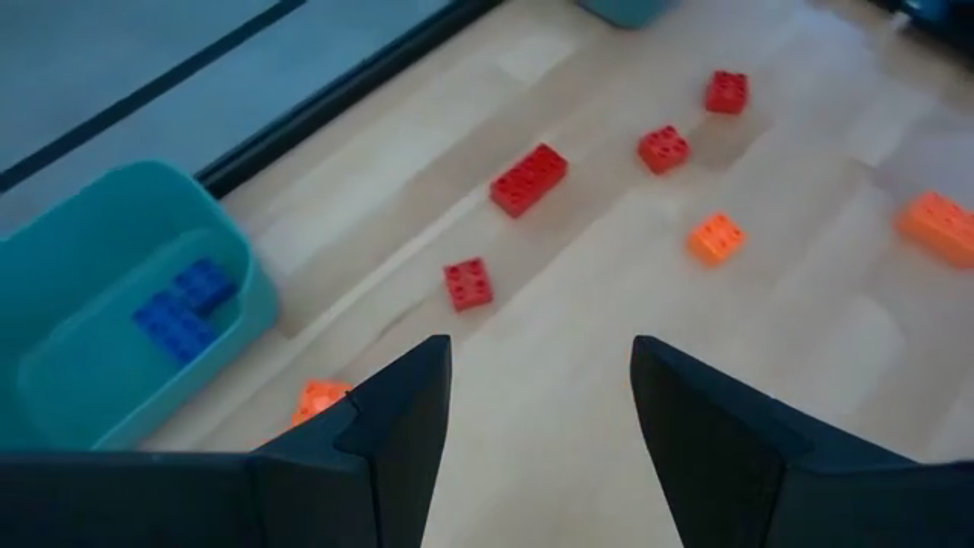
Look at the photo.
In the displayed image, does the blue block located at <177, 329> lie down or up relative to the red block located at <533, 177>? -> down
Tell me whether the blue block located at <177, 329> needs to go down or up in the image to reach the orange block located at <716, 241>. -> up
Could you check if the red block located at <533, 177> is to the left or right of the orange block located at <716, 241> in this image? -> left
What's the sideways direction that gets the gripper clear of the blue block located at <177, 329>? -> right
